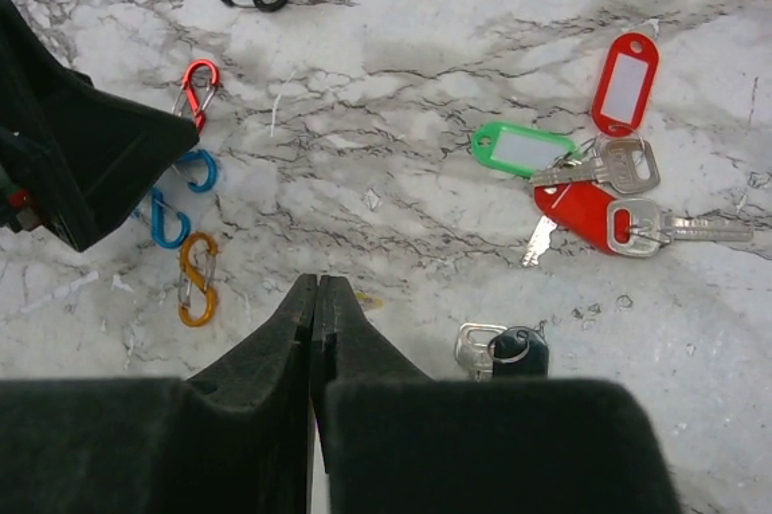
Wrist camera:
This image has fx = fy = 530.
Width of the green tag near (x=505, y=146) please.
I'd put it at 2.2 cm.

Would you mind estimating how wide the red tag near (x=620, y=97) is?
It measures about 2.3 cm.

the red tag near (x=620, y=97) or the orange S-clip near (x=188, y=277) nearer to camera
The red tag, I think.

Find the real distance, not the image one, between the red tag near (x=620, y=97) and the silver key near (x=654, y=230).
About 6.1 cm apart.

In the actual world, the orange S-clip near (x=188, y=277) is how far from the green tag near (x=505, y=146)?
Roughly 17.9 cm in a straight line.

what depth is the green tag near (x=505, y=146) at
Close to 24.5 cm.

